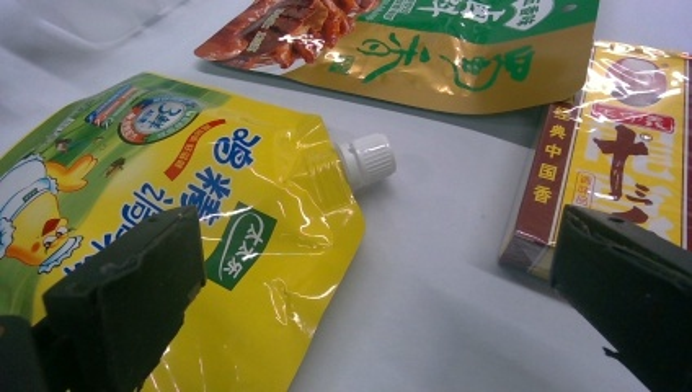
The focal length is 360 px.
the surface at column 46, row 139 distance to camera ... 0.184m
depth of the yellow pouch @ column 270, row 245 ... 0.139m
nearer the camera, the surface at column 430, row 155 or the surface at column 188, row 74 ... the surface at column 430, row 155
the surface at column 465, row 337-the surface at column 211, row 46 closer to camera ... the surface at column 465, row 337
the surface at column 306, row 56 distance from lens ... 0.219m
